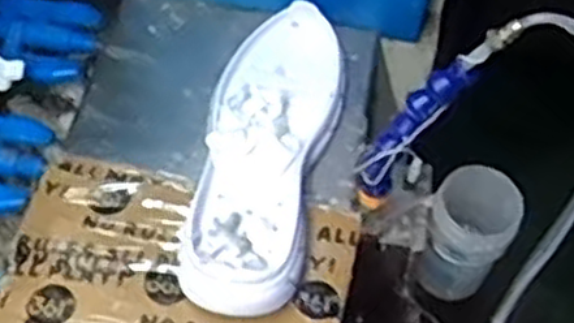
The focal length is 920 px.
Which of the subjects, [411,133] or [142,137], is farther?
[142,137]

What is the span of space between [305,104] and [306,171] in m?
0.069

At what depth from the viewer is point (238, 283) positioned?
628mm

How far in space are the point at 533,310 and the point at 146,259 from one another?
0.944m

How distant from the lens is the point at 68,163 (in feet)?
2.396

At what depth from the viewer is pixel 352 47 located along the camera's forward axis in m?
0.806

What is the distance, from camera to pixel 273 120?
2.444ft

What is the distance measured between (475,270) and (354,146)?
154 mm

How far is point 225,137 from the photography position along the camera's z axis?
2.327 feet

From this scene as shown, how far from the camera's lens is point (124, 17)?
82.9 cm

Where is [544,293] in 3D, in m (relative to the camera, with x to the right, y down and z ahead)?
(0.407, 0.208, 1.455)

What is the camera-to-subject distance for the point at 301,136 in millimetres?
741

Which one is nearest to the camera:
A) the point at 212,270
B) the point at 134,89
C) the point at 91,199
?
the point at 212,270

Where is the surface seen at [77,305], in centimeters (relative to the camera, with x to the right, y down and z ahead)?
(-15.0, 10.3, 66.2)

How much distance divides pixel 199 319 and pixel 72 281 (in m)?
0.099

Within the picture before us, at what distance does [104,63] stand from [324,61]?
19.2cm

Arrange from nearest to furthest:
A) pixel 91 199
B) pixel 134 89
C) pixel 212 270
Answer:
pixel 212 270 → pixel 91 199 → pixel 134 89

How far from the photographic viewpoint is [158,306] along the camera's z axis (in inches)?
26.09

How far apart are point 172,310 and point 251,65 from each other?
0.740 ft

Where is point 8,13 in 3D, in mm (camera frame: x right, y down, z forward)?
(-265, -140, 868)

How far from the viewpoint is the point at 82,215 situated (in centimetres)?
70.4

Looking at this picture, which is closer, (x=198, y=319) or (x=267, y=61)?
(x=198, y=319)

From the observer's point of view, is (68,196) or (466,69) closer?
(466,69)
